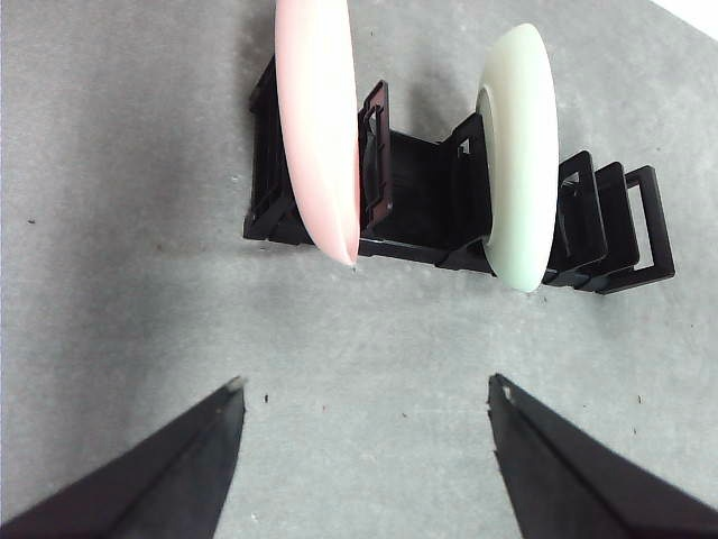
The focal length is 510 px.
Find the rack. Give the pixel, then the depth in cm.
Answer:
(450,212), 45.0 cm

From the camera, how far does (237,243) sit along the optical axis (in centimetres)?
36.7

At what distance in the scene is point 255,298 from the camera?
0.362 meters

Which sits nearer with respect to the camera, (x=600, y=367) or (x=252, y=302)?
(x=252, y=302)

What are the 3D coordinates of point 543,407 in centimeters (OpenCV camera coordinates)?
(3.6, 2.8, 10.4)

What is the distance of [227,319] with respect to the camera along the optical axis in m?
0.348

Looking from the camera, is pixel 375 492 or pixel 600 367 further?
pixel 600 367

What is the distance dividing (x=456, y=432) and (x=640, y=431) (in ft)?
0.751

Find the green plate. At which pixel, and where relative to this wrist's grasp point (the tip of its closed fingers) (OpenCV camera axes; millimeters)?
[518, 153], offset (94, -103, 198)

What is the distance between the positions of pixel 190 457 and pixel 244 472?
25.7 centimetres

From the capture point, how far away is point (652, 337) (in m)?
0.567

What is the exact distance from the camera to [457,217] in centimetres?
44.0

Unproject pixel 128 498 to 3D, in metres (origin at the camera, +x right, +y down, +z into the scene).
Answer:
(-0.035, 0.034, 0.076)

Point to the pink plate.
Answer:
(321, 122)

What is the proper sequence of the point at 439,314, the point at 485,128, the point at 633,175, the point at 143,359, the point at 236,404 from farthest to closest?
the point at 633,175
the point at 439,314
the point at 485,128
the point at 143,359
the point at 236,404

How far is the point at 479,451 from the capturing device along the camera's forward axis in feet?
1.364

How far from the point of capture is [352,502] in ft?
1.162

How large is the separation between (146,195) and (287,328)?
5.19 inches

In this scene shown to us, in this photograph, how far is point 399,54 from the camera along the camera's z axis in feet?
1.656

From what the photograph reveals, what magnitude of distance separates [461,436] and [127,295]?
0.271 metres
